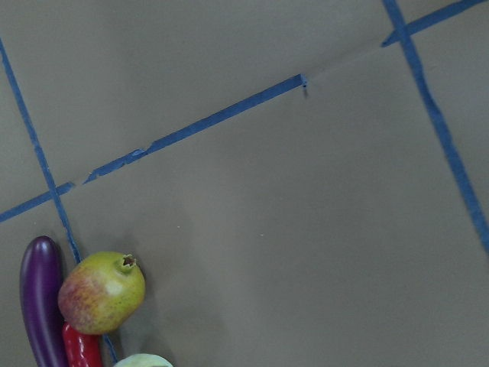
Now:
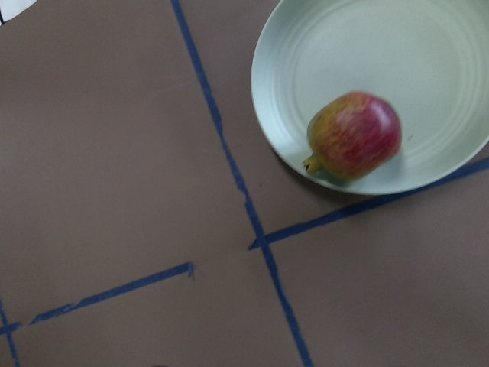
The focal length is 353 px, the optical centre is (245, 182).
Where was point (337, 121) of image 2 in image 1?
out of view
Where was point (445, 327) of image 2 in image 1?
out of view
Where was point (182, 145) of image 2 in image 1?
out of view
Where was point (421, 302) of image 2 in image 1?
out of view
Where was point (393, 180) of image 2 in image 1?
out of view
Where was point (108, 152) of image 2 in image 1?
out of view
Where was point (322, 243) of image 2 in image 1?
out of view
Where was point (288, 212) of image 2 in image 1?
out of view
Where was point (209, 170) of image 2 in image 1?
out of view
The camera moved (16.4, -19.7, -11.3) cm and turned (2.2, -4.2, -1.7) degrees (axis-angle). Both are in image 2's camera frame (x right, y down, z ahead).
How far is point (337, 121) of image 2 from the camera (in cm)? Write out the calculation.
In image 1: out of view, so can't triangulate
Depth ≈ 28.5 cm
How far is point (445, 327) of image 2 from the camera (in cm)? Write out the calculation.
In image 1: out of view, so can't triangulate
Depth ≈ 33.2 cm
